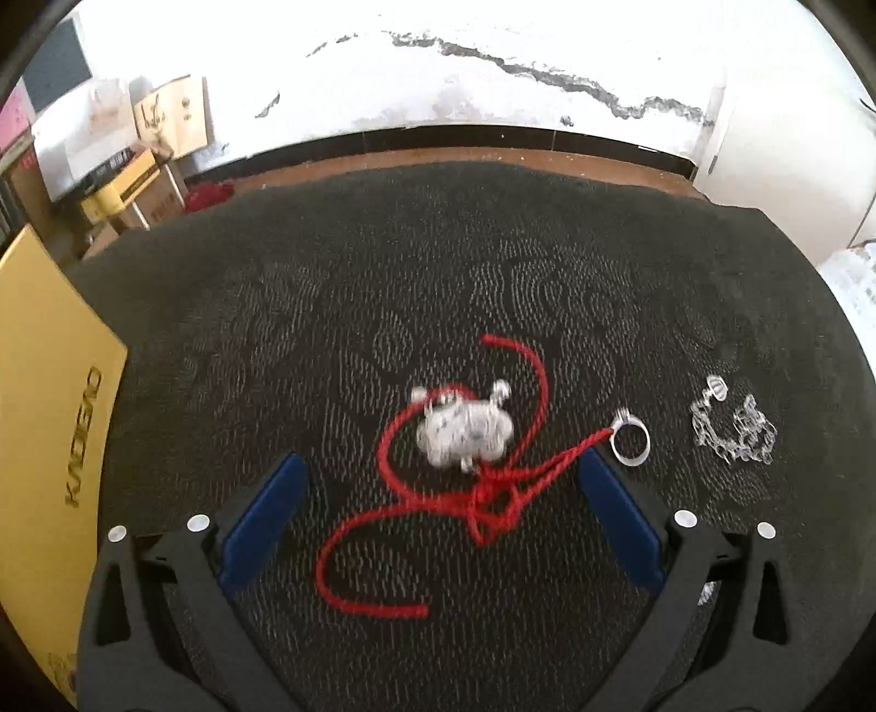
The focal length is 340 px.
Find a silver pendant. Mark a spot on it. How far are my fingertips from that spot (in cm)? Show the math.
Where the fingertips would meet: at (438, 442), depth ≈ 13.1 cm
Silver pendant: at (463, 433), depth ≈ 11.3 cm
Forward = object depth − fingertip depth = 11.3 − 13.1 = -1.8 cm
Right of the fingertips ≈ 0.9 cm
Down from the fingertips ≈ -0.8 cm
Distance = √(forward² + right² + down²) = √((-1.8)² + 0.9² + (-0.8)²) = 2.2 cm
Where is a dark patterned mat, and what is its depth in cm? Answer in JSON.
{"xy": [384, 285], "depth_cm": 15.9}
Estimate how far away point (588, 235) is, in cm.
18.1
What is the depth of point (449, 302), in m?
0.152
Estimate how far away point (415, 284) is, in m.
0.158
